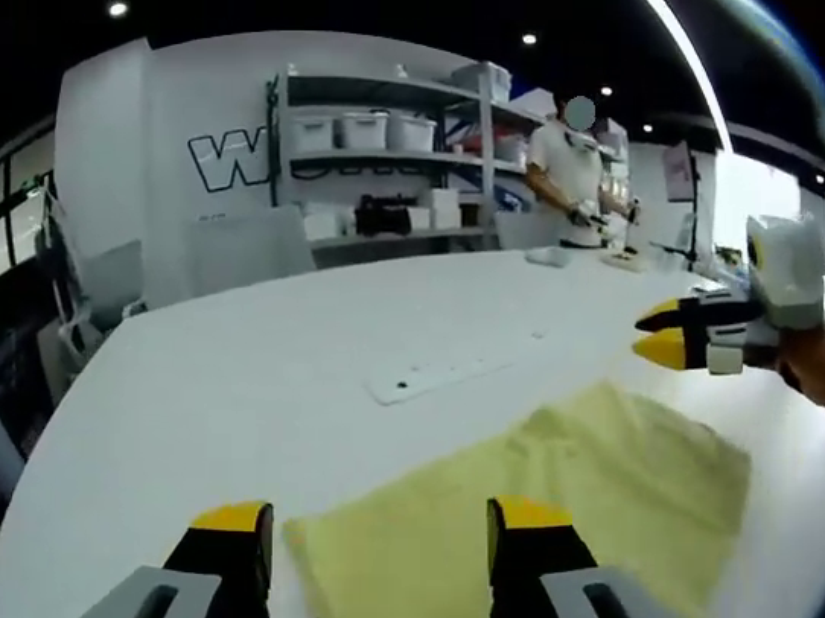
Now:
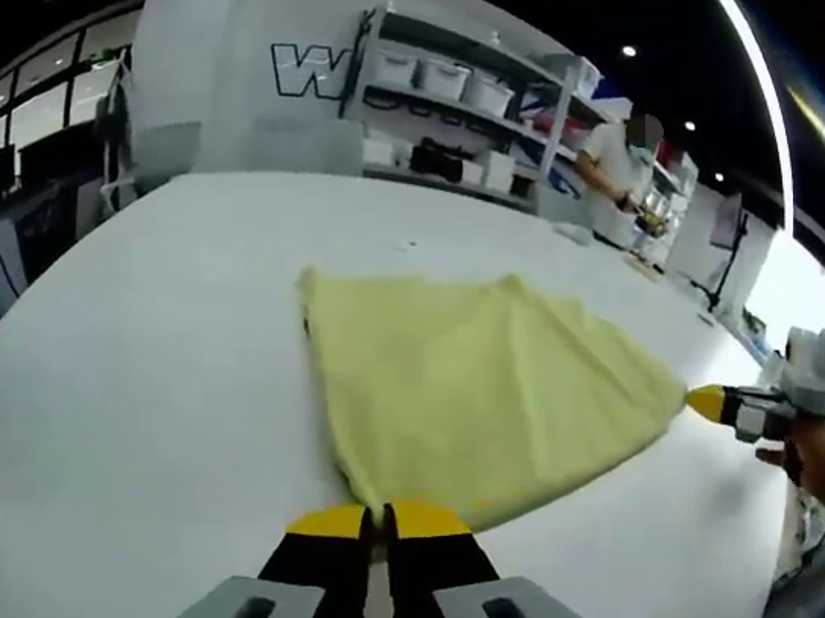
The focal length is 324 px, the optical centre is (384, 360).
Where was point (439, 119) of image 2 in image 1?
[371, 173]
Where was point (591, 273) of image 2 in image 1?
[591, 308]
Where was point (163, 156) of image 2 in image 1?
[112, 283]
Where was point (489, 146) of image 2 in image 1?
[427, 185]
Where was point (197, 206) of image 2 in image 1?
[139, 381]
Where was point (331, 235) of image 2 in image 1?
[299, 405]
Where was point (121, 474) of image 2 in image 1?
out of view
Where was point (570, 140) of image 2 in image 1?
[503, 151]
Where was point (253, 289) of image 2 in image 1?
hidden
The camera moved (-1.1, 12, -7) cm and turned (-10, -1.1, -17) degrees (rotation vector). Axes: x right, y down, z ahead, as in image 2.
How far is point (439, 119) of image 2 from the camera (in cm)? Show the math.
In image 1: (371, 173)
Lens distortion: too large to triangulate
Depth ≈ 209.0 cm
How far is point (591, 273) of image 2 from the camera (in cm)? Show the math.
In image 1: (591, 308)
Lens distortion: too large to triangulate
Depth ≈ 56.8 cm
